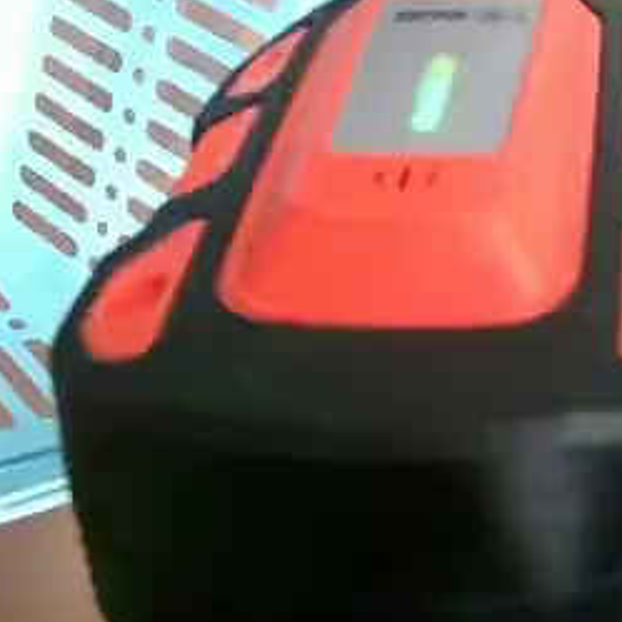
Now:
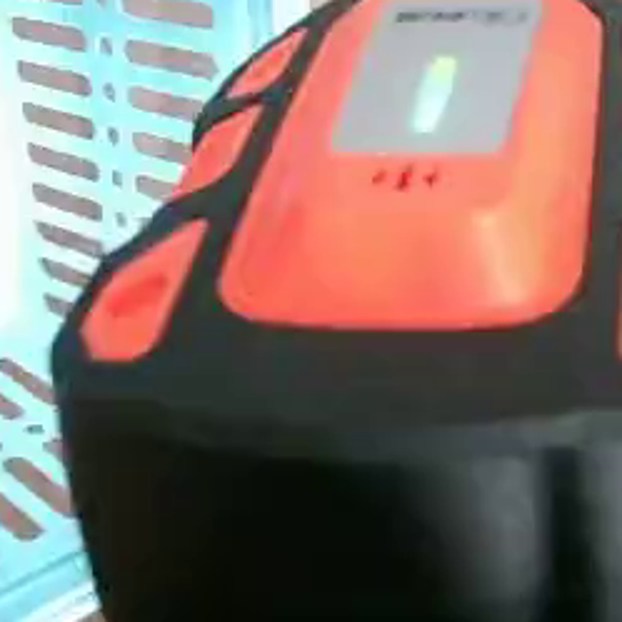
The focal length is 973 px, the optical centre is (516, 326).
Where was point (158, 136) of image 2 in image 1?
[184, 89]
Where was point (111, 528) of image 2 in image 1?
on the gripper
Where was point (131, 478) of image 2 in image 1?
on the gripper
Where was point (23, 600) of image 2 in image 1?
out of view
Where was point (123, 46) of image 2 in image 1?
out of view
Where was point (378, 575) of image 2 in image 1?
on the gripper
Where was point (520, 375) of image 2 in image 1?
on the gripper
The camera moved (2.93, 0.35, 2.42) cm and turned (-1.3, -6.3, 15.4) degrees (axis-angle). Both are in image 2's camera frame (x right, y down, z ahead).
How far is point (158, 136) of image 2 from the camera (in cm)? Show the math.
Match in image 1: (184, 89)
Lens distortion: small
Without the rotation = (184, 89) rotated by (1.3, 6.3, -15.4) degrees = (245, 154)
Disparity in x = 245 - 158 = 87 px
Pixels from centre = 245 - 516 = -271 px
Depth = (focal length × move right - pixels from centre × move ahead) / disparity = (973 × 2.93 - (-271) × 2.42) / 87 = (2850.89 - (-655.82)) / 87 = 3506.71 / 87 = 40.3 cm
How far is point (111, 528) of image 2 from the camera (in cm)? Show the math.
Match in image 1: it moves with the camera, so can't triangulate
Depth ≈ 7.7 cm
